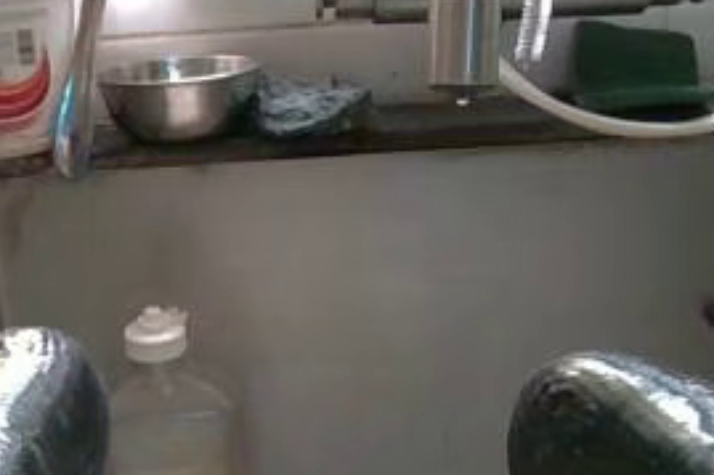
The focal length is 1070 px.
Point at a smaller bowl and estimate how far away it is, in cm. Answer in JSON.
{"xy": [171, 99], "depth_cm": 52.6}
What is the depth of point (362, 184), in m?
0.535
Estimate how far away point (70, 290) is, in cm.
56.0
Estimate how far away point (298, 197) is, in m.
0.539
